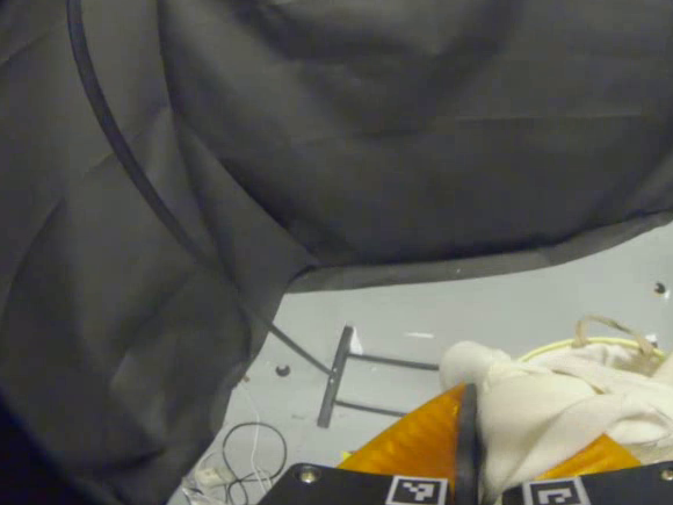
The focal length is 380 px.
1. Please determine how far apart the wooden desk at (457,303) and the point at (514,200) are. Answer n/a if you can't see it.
n/a
2. Can you see the grey floor? (yes/no)
Yes
